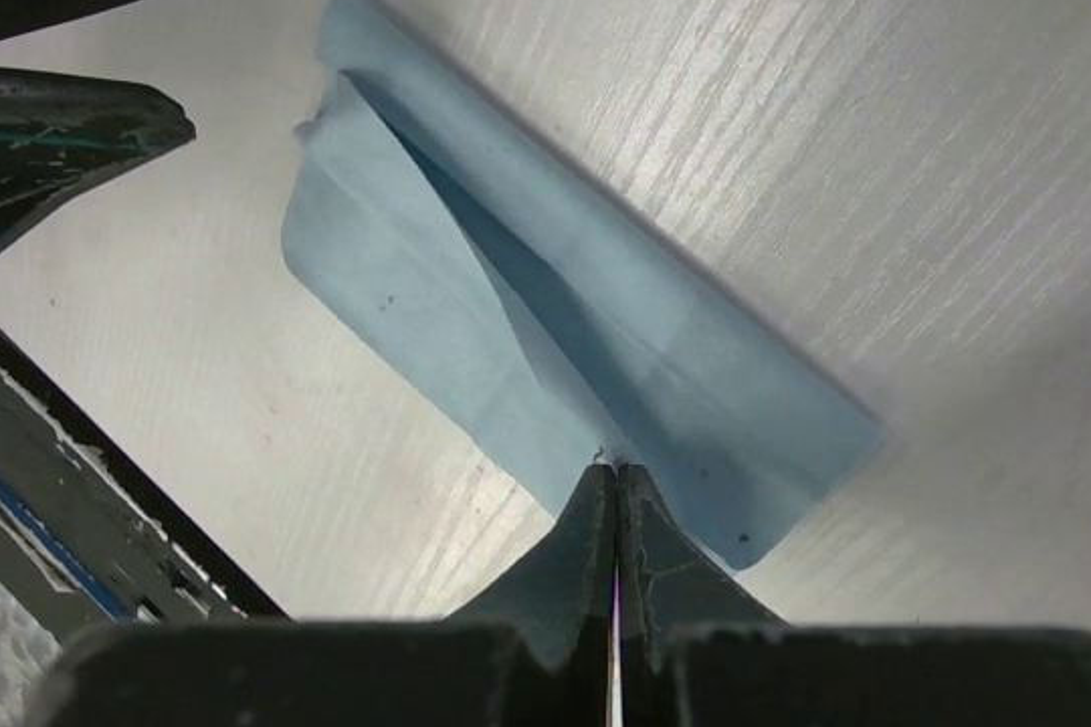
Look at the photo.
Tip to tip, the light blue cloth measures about 13.6 cm.
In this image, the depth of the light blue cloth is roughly 16.4 cm.
